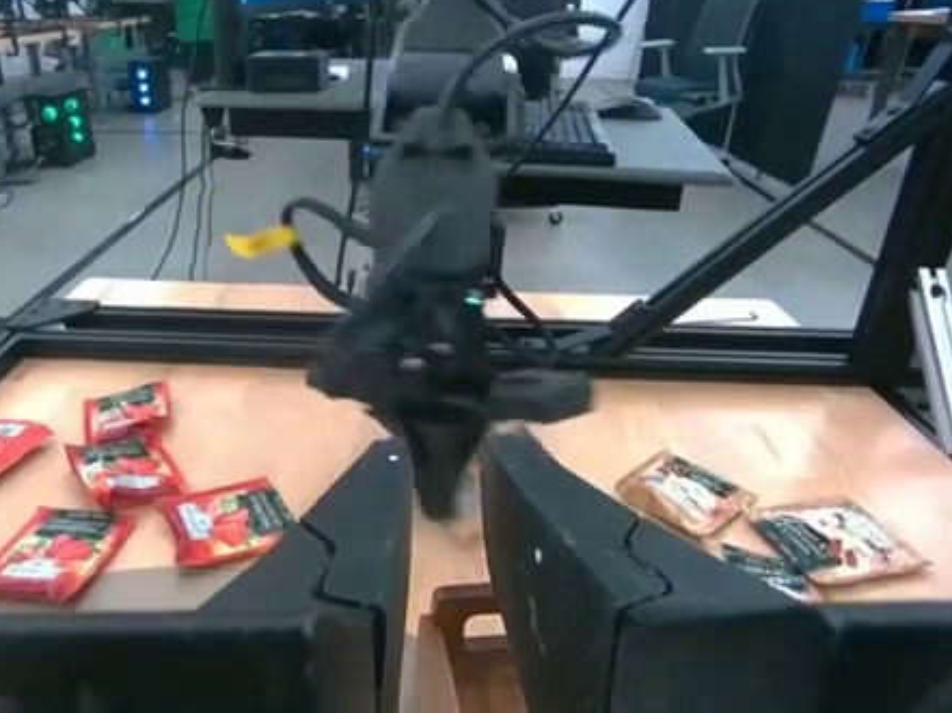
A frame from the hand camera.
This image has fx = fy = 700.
From the fingertips, the distance to the packet @ 227,521 comes to 33 cm.
